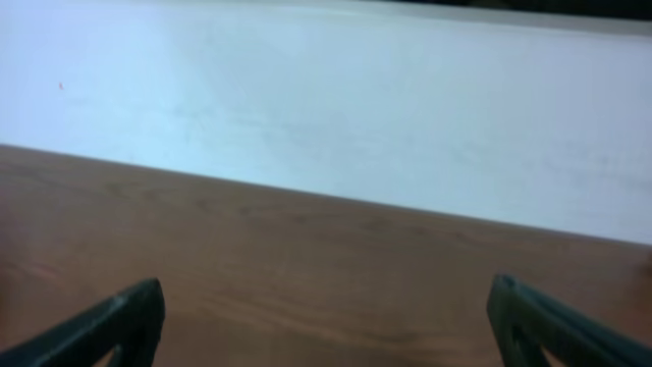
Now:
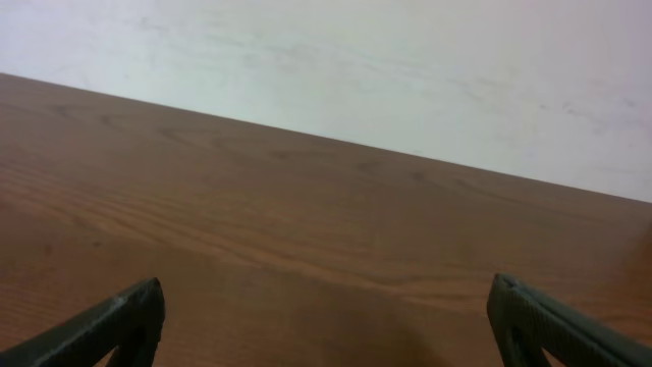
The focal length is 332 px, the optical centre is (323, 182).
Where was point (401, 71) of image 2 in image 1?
[401, 140]
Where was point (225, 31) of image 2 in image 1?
[248, 114]
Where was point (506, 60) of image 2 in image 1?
[492, 127]
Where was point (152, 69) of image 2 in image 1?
[187, 146]
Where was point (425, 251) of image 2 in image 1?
[426, 308]
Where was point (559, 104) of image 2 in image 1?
[544, 161]
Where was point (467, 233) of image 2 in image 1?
[464, 288]
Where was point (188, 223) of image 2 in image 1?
[230, 294]
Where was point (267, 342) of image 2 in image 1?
out of view
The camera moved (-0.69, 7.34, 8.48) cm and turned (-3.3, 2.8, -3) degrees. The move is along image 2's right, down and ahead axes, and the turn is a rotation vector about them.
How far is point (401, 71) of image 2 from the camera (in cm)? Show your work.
Same point in image 1: (401, 140)
Lens distortion: small
Corrected for the turn = (401, 140) rotated by (3.3, -2.8, 3) degrees = (387, 125)
Shift in y = 125 - 71 = 54 px
Pixels from centre = 125 - 182 = -57 px
Depth = (focal length × move down - pixels from centre × move ahead) / shift = (332 × 7.34 - (-57) × 8.48) / 54 = (2436.88 - (-483.36)) / 54 = 2920.24 / 54 = 54.1 cm
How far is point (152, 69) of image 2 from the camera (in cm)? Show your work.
Same point in image 1: (187, 146)
Lens distortion: small
Corrected for the turn = (187, 146) rotated by (3.3, -2.8, 3) degrees = (169, 118)
Shift in y = 118 - 69 = 49 px
Pixels from centre = 118 - 182 = -64 px
Depth = (focal length × move down - pixels from centre × move ahead) / shift = (332 × 7.34 - (-64) × 8.48) / 49 = (2436.88 - (-542.72)) / 49 = 2979.6 / 49 = 60.8 cm
